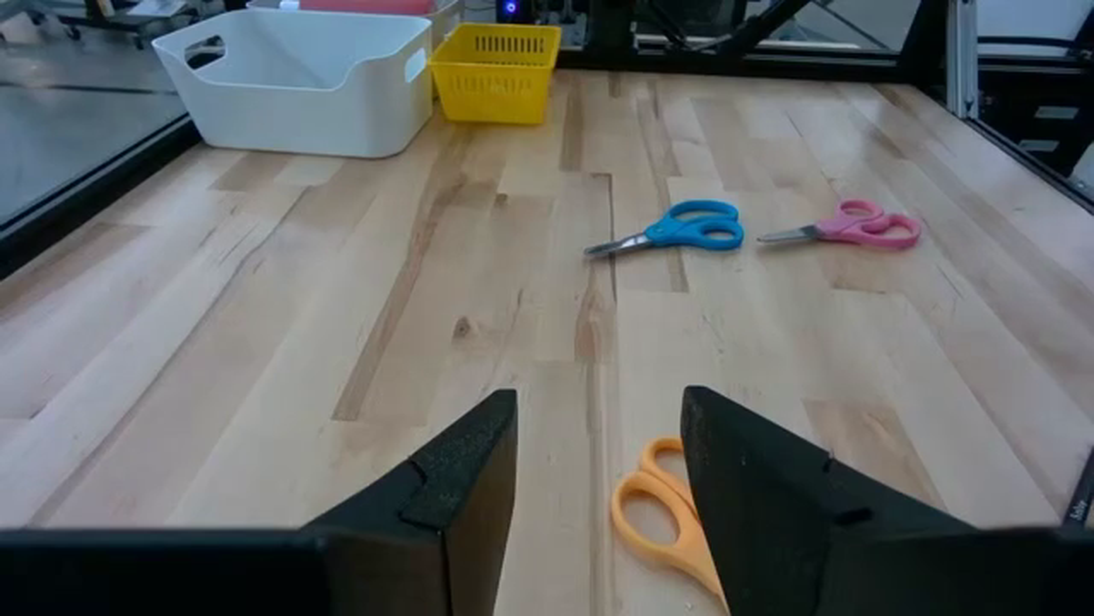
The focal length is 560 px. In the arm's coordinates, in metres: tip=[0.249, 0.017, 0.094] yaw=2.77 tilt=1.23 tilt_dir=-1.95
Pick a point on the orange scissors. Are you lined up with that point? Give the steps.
Orange scissors: pixel (660, 512)
Spot straight below the gripper: below the picture
Offset right in the picture: about 0.034 m
Offset up in the picture: about 0.048 m
Picture right, in the arm's axes = (cos(yaw), sin(yaw)) = (cos(2.77), sin(2.77)) = (-0.932, 0.363)
Picture up, in the arm's axes = (-sin(yaw), cos(yaw)) = (-0.363, -0.932)
Move = offset right * picture right + offset up * picture up = 0.034 * (-0.932, 0.363) + 0.048 * (-0.363, -0.932) = (-0.049, -0.032) m
Target = tip + move = (0.249, 0.017) + (-0.049, -0.032) = (0.200, -0.015) m
Length of the move = sqrt((-0.049)^2 + (-0.032)^2) = 0.059 m
Lined up (within 0.02 m)? 0.059 >= 0.02, so no
